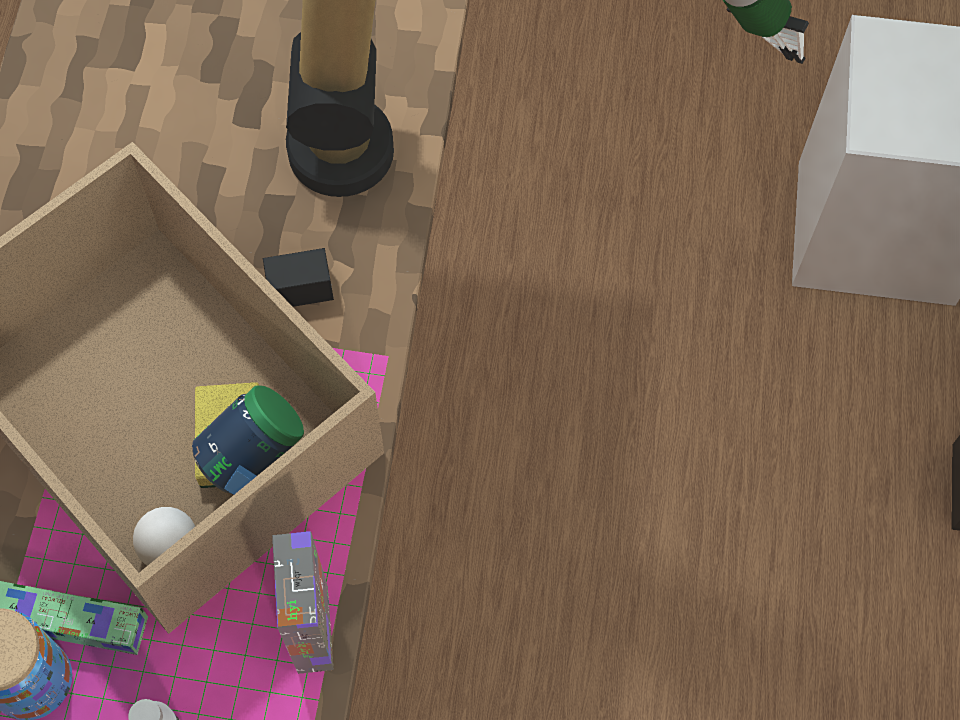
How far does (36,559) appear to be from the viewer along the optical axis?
166.1 cm

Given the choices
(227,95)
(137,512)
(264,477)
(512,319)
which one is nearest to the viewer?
(264,477)

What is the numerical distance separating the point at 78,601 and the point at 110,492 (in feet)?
0.447

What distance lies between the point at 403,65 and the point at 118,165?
1.374ft

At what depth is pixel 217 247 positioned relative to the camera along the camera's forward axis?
5.377 ft

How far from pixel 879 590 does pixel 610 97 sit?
1038mm

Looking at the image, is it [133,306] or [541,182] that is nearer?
[133,306]

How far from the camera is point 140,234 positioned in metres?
1.803

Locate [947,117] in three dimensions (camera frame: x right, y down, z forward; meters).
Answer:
(0.716, -0.372, 2.380)

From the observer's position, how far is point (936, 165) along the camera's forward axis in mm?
2355

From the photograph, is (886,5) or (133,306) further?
(886,5)

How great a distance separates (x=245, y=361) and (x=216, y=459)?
0.193 meters

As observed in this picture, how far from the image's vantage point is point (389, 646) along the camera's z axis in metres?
2.492

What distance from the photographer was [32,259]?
168.2cm

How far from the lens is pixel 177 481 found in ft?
5.562

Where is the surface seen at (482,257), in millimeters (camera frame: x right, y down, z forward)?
(4, -184, 2785)

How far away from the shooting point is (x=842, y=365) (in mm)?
2700
